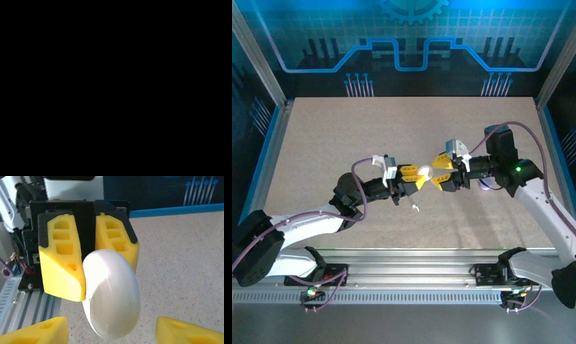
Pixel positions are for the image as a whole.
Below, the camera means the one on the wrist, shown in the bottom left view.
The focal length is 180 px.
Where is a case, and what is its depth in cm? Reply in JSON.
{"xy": [110, 294], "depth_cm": 8.2}
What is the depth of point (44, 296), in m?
0.467
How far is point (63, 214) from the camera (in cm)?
13.7
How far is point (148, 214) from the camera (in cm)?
76.7
